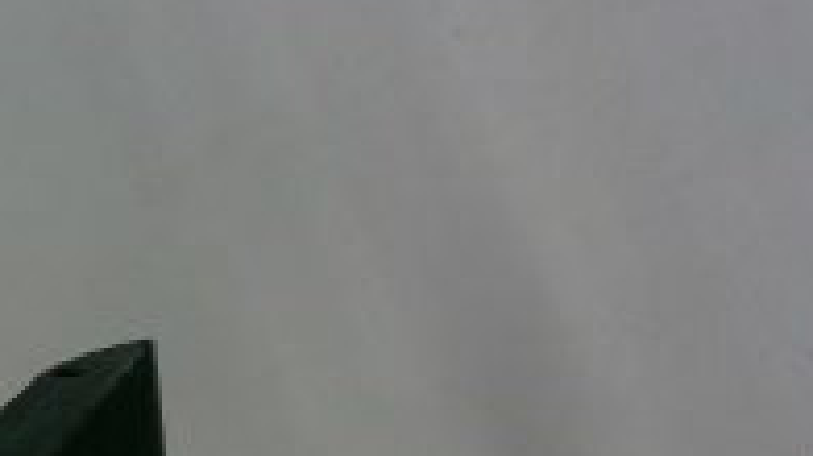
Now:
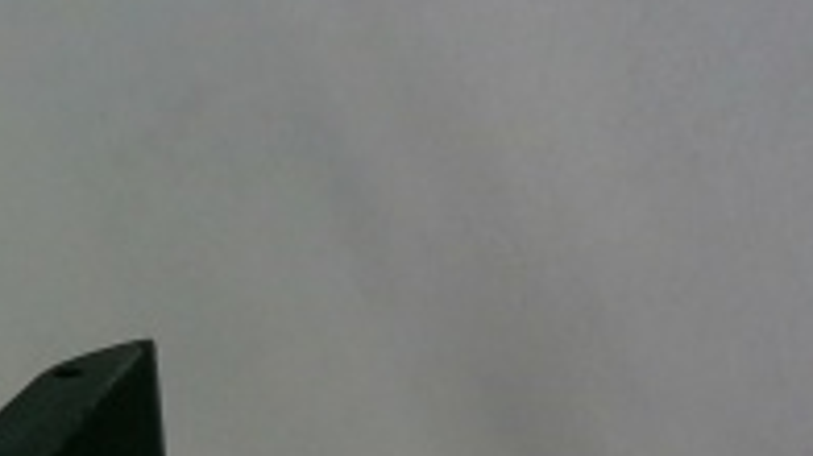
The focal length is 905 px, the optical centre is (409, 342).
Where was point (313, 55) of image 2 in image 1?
[332, 106]
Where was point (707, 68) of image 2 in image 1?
[689, 127]
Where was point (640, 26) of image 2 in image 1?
[630, 88]
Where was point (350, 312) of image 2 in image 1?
[361, 341]
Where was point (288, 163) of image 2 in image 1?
[307, 203]
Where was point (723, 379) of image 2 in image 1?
[701, 407]
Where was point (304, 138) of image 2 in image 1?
[323, 181]
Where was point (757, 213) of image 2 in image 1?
[732, 258]
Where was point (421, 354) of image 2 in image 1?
[426, 380]
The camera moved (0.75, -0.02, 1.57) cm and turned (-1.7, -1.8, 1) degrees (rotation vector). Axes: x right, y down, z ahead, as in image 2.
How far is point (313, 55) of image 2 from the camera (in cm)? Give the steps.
Match in image 1: (332, 106)
Lens distortion: small
Without the rotation = (332, 106) rotated by (1.7, 1.8, -1) degrees = (356, 79)
Parallax in x = 356 - 313 = 43 px
Pixels from centre = 356 - 409 = -53 px
Depth = (focal length × move right - pixels from centre × move ahead) / parallax = (905 × 0.75 - (-53) × 1.57) / 43 = (678.75 - (-83.21)) / 43 = 761.96 / 43 = 17.7 cm
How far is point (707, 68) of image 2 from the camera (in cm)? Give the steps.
Match in image 1: (689, 127)
Lens distortion: small
Without the rotation = (689, 127) rotated by (1.7, 1.8, -1) degrees = (719, 91)
Parallax in y = 91 - 68 = 23 px
Pixels from centre = 91 - 342 = -251 px
Depth = (focal length × move down - pixels from centre × move ahead) / parallax = (905 × (-0.02) - (-251) × 1.57) / 23 = (-18.1 - (-394.07)) / 23 = 375.97 / 23 = 16.3 cm
